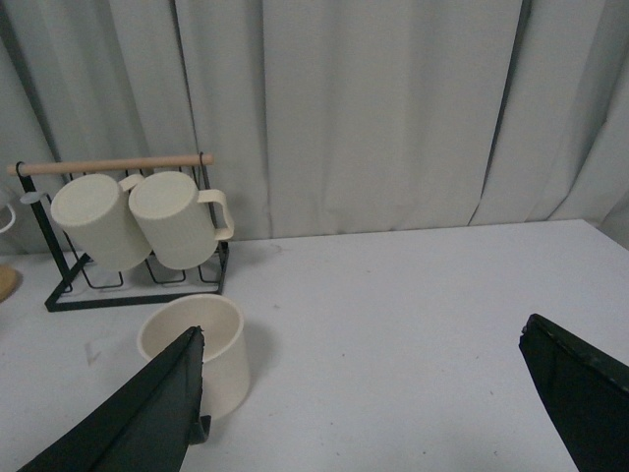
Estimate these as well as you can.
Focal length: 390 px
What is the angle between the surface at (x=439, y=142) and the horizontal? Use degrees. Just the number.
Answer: 82
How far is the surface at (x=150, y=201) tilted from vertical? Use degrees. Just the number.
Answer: 62
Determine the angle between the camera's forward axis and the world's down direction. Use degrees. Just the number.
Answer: 60
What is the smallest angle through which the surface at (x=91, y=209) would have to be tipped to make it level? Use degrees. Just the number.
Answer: 28
